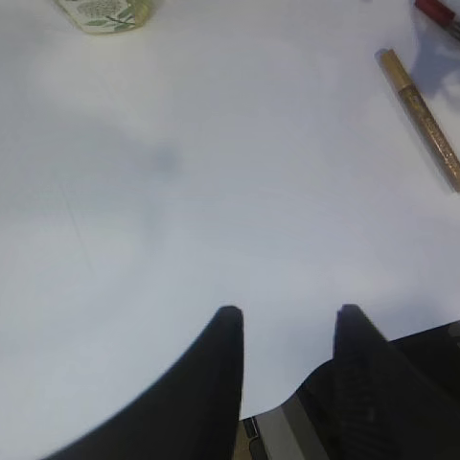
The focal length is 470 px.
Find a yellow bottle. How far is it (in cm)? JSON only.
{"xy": [96, 16], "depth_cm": 32.8}
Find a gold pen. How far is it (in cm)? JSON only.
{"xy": [409, 95], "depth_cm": 37.6}
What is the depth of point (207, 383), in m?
0.082
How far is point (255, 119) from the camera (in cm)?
37.4
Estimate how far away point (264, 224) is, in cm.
37.5
